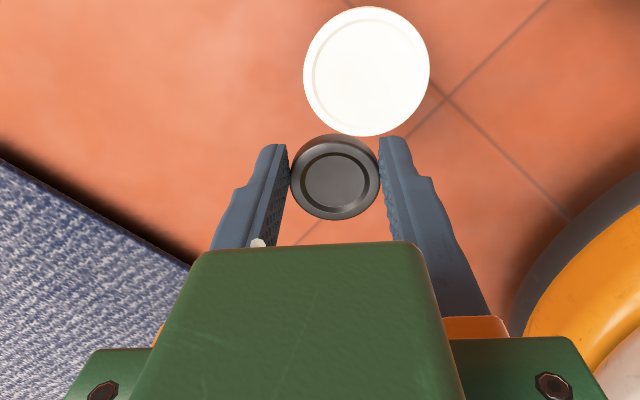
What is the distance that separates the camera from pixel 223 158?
33.3 centimetres

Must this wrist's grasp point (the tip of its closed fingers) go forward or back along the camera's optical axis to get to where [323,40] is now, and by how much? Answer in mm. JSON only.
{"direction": "forward", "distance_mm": 45}

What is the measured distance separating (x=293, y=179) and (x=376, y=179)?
3.6 centimetres

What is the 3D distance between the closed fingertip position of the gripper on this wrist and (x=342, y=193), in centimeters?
1.7

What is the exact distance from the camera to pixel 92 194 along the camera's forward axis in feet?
1.17

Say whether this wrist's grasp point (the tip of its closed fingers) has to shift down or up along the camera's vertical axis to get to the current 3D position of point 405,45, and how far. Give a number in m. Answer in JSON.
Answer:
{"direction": "up", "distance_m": 0.069}

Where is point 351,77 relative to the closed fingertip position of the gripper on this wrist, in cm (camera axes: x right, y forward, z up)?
(1.3, 5.7, 5.4)

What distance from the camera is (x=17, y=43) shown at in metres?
0.29

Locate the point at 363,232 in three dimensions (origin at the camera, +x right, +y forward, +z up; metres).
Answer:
(0.043, 0.370, -0.032)

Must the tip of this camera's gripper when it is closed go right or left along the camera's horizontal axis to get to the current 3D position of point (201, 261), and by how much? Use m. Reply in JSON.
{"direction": "left", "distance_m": 0.022}

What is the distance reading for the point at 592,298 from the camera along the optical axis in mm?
278

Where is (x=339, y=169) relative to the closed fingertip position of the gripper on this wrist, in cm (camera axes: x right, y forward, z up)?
(0.3, -0.4, -0.6)

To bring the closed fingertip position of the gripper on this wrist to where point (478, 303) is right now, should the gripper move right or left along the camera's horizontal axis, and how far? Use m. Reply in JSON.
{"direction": "right", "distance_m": 0.028}

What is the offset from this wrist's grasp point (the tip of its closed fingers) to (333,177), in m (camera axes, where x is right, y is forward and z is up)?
(0.000, -0.002, -0.009)

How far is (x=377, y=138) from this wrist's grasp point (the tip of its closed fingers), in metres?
0.16

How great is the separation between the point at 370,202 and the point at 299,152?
0.04 meters

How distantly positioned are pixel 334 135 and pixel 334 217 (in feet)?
0.13

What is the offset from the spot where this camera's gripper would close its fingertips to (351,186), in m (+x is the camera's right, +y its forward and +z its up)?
(0.008, 0.000, -0.013)

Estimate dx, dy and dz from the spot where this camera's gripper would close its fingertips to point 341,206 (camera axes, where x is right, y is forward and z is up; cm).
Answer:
(0.4, 0.6, -2.2)

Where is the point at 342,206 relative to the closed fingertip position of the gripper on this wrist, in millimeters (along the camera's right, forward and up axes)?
(4, 6, -22)
